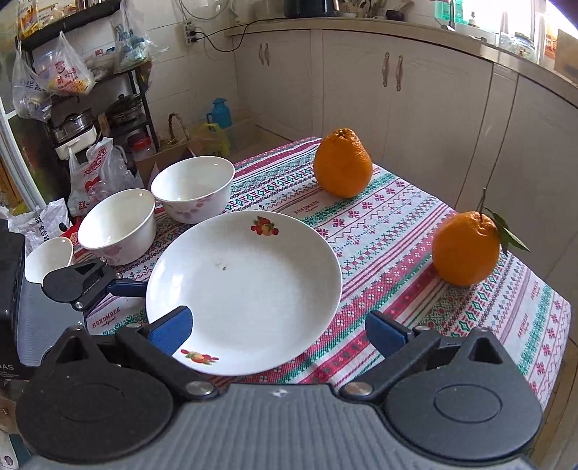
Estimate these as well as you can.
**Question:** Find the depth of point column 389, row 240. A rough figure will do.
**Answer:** 0.31 metres or so.

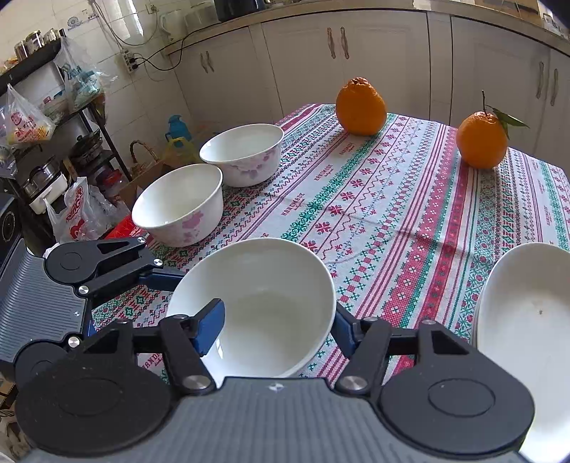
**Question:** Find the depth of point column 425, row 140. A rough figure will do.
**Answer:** 0.35 metres or so.

